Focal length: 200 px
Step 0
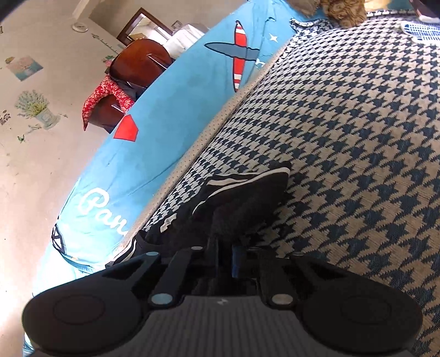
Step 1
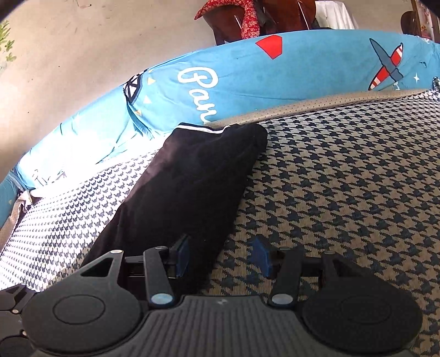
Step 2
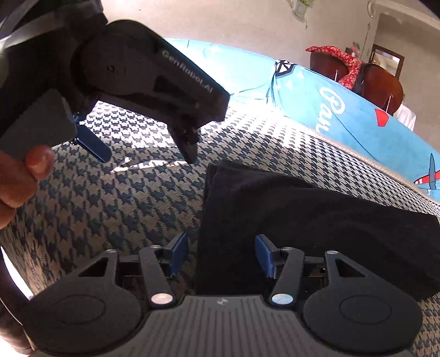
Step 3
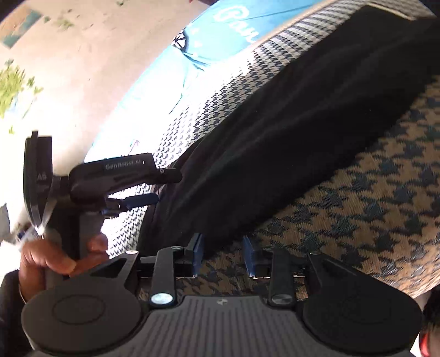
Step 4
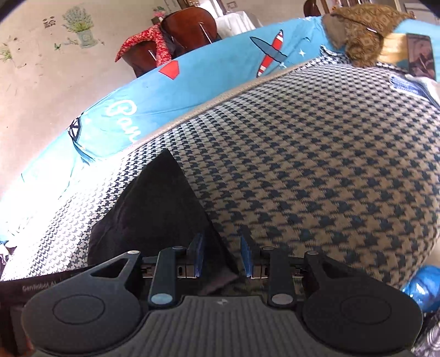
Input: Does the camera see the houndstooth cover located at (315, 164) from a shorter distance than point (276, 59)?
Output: Yes.
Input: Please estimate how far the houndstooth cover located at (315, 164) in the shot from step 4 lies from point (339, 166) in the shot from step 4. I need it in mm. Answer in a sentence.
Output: The estimated distance from point (339, 166) in the shot from step 4 to the houndstooth cover located at (315, 164) in the shot from step 4 is 29 millimeters.
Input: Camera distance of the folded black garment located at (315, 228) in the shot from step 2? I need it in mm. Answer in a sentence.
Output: From where the picture was taken, the folded black garment located at (315, 228) in the shot from step 2 is about 197 millimeters away.
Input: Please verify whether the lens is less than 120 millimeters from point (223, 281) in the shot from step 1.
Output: No.
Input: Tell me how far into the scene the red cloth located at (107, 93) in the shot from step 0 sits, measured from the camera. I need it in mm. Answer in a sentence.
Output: In camera coordinates, the red cloth located at (107, 93) in the shot from step 0 has a depth of 961 millimeters.
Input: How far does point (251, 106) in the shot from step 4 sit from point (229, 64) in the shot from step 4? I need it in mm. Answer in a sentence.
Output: The vector from point (229, 64) in the shot from step 4 to point (251, 106) in the shot from step 4 has a length of 205 millimeters.
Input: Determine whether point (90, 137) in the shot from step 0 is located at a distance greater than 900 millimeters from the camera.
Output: Yes.
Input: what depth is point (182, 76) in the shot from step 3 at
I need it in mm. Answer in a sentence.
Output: The z-distance from the camera to point (182, 76) in the shot from step 3 is 523 millimeters.
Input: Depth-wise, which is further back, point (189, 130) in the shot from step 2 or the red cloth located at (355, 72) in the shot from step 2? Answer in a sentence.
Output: Between point (189, 130) in the shot from step 2 and the red cloth located at (355, 72) in the shot from step 2, the one lying at greater depth is the red cloth located at (355, 72) in the shot from step 2.
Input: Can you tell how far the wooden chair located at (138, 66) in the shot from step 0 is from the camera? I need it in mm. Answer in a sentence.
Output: The range from the camera to the wooden chair located at (138, 66) in the shot from step 0 is 877 millimeters.
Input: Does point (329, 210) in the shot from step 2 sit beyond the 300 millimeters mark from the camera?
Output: No.
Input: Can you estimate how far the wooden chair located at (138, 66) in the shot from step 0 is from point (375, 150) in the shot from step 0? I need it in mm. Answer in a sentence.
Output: The wooden chair located at (138, 66) in the shot from step 0 lies at a distance from point (375, 150) in the shot from step 0 of about 1128 millimeters.
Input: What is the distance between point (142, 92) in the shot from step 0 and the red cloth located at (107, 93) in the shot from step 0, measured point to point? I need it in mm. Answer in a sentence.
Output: The distance separating point (142, 92) in the shot from step 0 and the red cloth located at (107, 93) in the shot from step 0 is roughly 220 millimeters.
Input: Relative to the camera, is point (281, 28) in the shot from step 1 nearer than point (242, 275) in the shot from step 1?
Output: No.
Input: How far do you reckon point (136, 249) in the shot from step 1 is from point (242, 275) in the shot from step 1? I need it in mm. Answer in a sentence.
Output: Point (136, 249) in the shot from step 1 and point (242, 275) in the shot from step 1 sit about 137 millimeters from each other.
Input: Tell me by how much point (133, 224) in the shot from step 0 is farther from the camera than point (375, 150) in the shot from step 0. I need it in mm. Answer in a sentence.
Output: Behind point (375, 150) in the shot from step 0, at a greater camera distance, sits point (133, 224) in the shot from step 0, by 265 millimeters.
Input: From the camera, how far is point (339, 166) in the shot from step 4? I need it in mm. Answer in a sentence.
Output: The estimated depth of point (339, 166) in the shot from step 4 from the camera is 211 millimeters.
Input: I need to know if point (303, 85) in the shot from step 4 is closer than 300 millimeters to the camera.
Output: No.
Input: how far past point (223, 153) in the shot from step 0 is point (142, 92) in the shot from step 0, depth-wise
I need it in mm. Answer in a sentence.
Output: Seen from the camera, point (142, 92) in the shot from step 0 lies further off than point (223, 153) in the shot from step 0 by about 678 millimeters.
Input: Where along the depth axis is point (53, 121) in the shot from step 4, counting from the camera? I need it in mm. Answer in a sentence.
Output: Point (53, 121) in the shot from step 4 sits 872 millimeters from the camera.
